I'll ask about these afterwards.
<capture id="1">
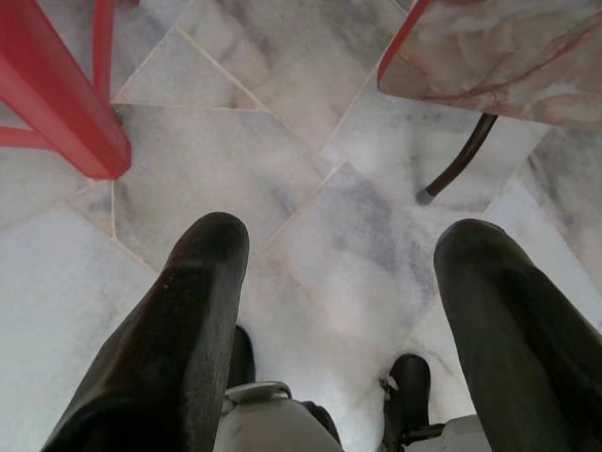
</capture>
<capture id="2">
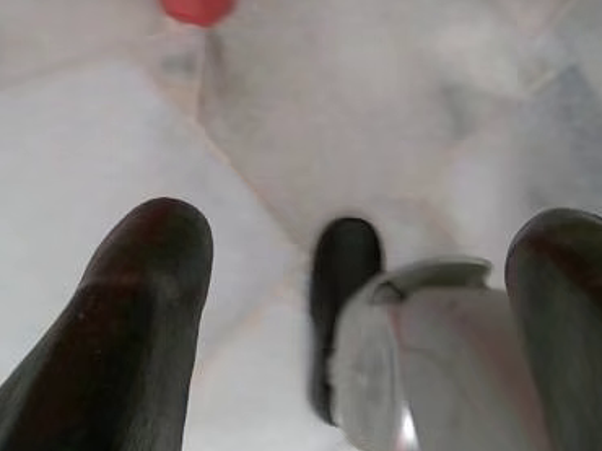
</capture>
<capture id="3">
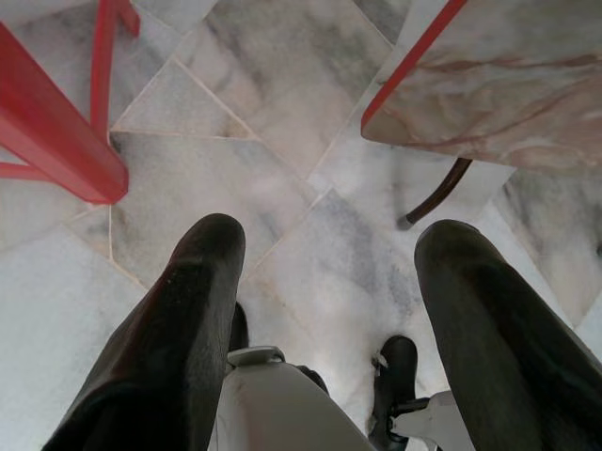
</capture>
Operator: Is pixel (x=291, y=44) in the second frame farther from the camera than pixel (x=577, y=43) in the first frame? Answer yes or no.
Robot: yes
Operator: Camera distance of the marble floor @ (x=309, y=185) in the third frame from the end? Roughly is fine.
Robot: 70 centimetres
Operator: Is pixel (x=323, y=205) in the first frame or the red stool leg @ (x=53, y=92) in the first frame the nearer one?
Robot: the red stool leg @ (x=53, y=92) in the first frame
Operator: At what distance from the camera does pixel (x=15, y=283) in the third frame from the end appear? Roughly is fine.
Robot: 60 centimetres
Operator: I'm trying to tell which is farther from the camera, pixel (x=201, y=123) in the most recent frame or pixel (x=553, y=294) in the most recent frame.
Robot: pixel (x=553, y=294) in the most recent frame
